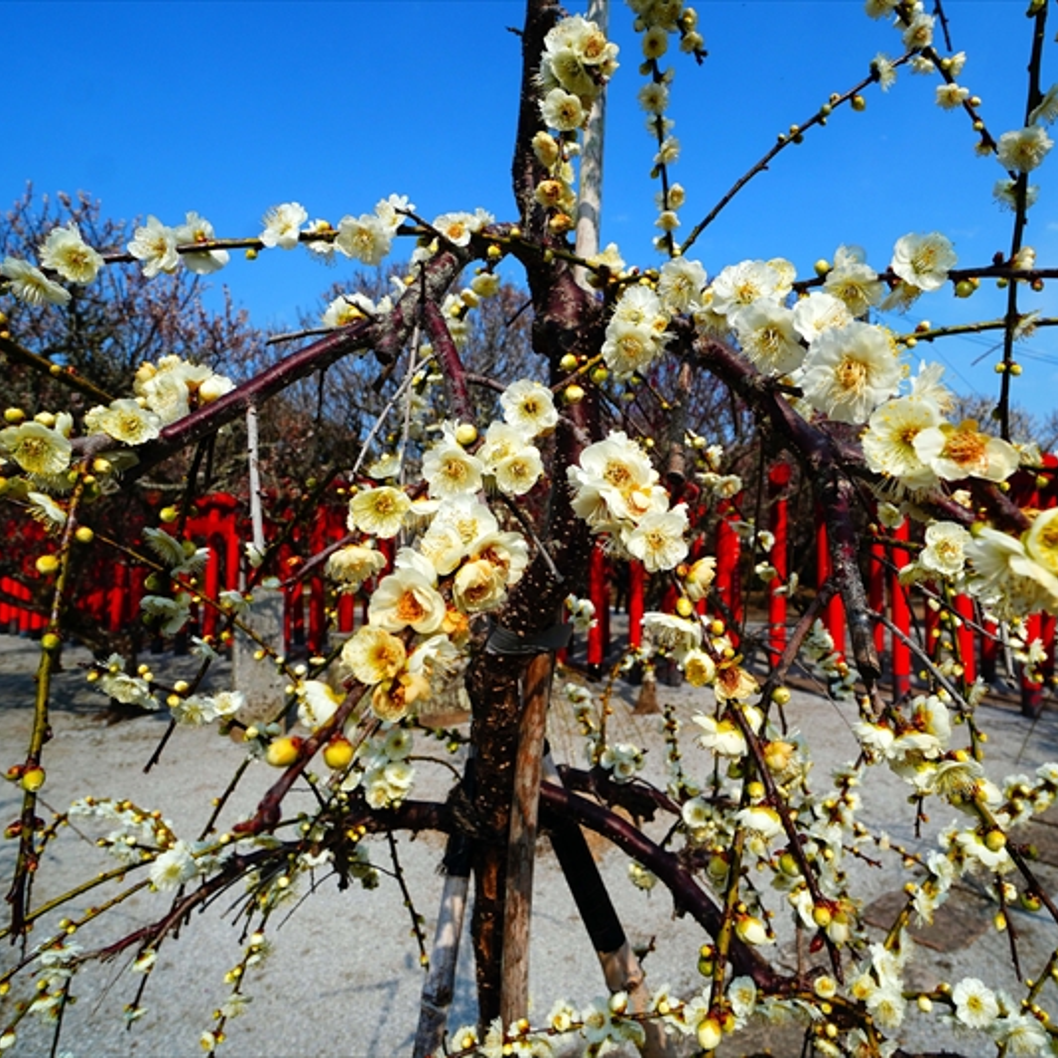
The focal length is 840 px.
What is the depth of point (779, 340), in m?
0.928
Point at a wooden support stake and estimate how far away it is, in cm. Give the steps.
Pixel: (525, 840)
Edge pixels: (509, 1027), (540, 654)
Size in pixels = sqrt((540 - 509)**2 + (1027 - 654)**2) = 374 px
Physical size ~ 60.0 cm
Depth = focal length * physical size / size in pixels = 840 * 60.0 / 374 = 134.8 cm
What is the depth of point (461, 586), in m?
0.782
